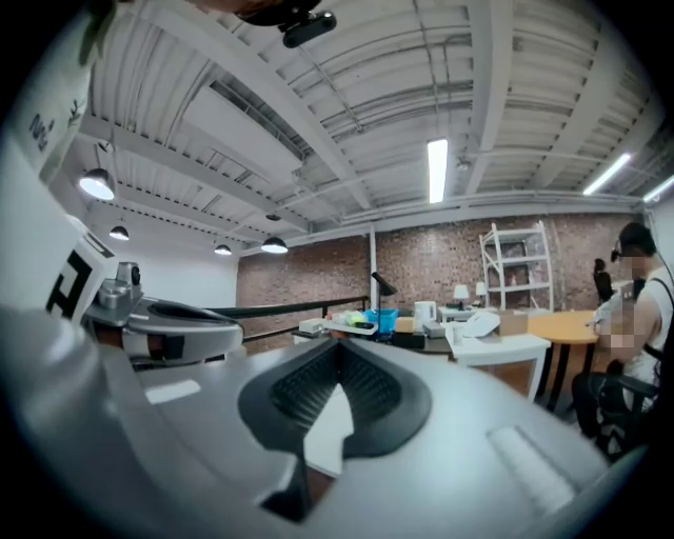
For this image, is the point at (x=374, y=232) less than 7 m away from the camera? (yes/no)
yes
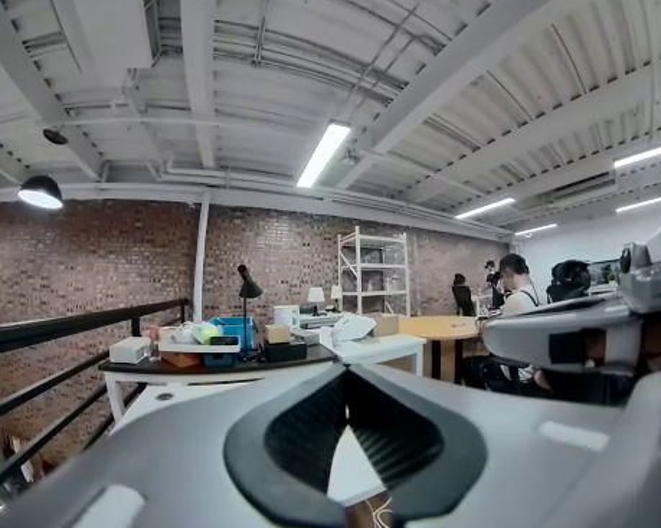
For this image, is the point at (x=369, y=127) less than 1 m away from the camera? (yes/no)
no
